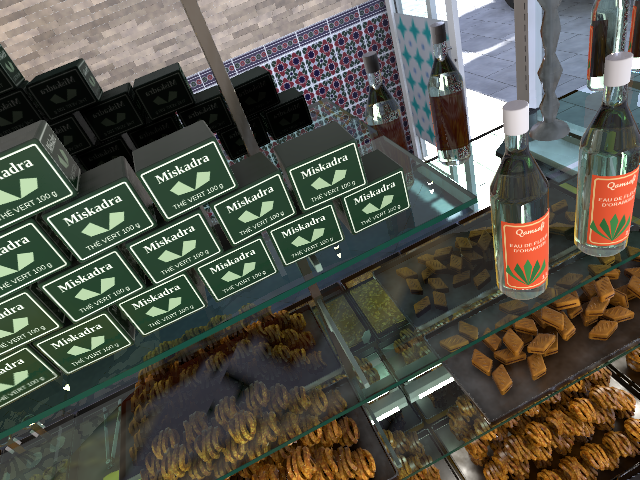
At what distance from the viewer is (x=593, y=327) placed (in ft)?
3.12

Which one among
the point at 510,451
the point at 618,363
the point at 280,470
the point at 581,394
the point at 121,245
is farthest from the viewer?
the point at 618,363

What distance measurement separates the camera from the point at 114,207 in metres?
0.43

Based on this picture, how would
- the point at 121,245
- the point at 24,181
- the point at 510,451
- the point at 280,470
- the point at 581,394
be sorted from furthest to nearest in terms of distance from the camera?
the point at 581,394 → the point at 510,451 → the point at 280,470 → the point at 121,245 → the point at 24,181

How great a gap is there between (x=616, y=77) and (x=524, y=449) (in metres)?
0.86

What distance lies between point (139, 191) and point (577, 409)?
112.4cm

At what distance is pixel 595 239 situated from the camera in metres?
0.72

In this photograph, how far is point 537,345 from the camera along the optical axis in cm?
91.0

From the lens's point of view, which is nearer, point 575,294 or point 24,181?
point 24,181

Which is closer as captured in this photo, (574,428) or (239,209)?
(239,209)

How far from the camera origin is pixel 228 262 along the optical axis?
1.667ft

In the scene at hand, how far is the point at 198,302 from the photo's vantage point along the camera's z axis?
0.52 m

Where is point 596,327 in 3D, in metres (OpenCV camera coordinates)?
(0.579, 0.183, 0.925)

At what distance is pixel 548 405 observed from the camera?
114.3 centimetres

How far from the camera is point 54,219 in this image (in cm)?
41.5

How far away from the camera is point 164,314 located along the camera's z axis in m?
0.52

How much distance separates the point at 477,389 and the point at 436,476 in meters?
0.33

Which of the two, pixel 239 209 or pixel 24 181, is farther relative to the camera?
pixel 239 209

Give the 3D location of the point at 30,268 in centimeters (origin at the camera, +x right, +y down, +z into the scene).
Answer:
(-28.5, 2.8, 43.4)

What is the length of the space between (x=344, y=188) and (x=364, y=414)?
0.62m

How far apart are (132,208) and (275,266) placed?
0.575 ft

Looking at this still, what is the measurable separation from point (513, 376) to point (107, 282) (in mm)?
809

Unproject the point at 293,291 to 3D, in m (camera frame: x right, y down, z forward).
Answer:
(-0.031, 0.060, 0.515)
